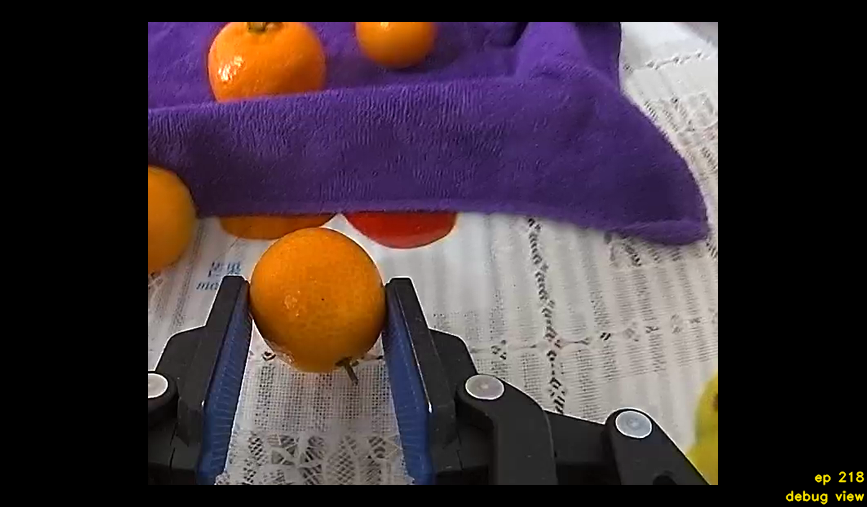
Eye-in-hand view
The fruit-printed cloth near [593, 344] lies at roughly 13.7 centimeters from the camera.
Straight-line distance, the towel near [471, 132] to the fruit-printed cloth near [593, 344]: 7.0 centimeters.
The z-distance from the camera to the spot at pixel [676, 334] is 13.8 centimeters.
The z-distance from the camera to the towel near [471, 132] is 14.2 centimeters.
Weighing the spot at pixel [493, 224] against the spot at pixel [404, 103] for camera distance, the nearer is the spot at pixel [404, 103].
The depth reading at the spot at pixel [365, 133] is 14.1 centimeters.
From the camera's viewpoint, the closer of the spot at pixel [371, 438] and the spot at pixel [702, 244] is the spot at pixel [371, 438].
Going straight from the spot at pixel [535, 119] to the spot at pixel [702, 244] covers 7.4 centimeters.
